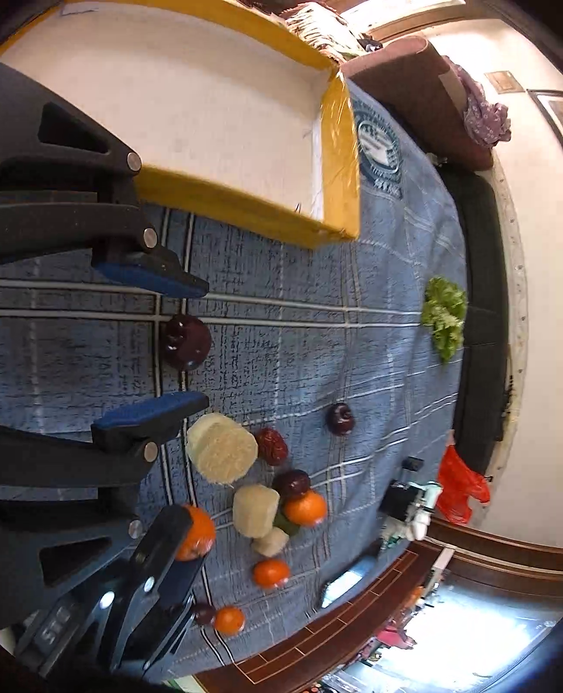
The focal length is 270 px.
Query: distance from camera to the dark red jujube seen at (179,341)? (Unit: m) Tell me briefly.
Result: About 0.127 metres.
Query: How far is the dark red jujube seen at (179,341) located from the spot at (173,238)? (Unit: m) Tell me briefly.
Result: Close to 0.060 metres.
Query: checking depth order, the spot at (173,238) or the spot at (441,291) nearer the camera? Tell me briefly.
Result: The spot at (173,238), by the look of it.
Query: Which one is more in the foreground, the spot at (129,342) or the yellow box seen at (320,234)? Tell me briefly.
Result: The spot at (129,342) is closer to the camera.
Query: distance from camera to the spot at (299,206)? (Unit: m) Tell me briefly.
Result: That's 0.185 metres.
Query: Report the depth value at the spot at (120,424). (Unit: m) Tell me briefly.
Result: Looks like 0.066 metres.
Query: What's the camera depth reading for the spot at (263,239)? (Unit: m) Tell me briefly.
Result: About 0.172 metres from the camera.
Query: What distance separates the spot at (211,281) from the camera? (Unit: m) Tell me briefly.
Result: 0.153 metres from the camera.
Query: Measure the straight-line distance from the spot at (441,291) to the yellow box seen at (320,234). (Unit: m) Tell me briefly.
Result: Around 0.320 metres, point to point.
